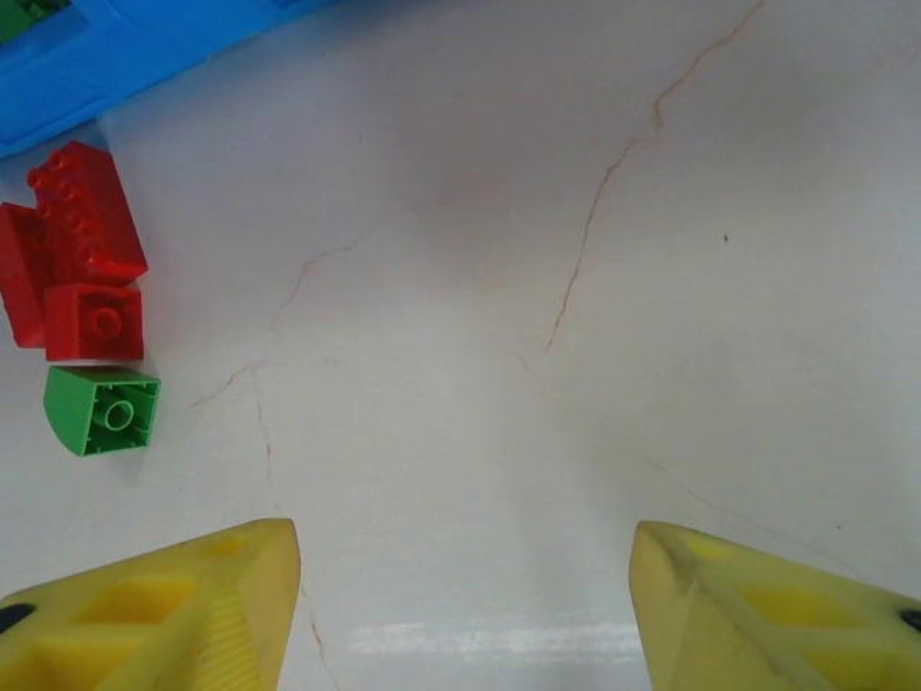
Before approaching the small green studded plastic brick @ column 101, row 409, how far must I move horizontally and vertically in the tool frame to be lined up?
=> 15cm left, 6cm down
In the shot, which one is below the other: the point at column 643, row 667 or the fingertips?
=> the point at column 643, row 667
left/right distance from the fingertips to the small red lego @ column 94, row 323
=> 16cm left
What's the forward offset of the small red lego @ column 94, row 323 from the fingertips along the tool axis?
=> 15cm
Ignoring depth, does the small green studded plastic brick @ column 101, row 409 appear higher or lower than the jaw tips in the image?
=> higher
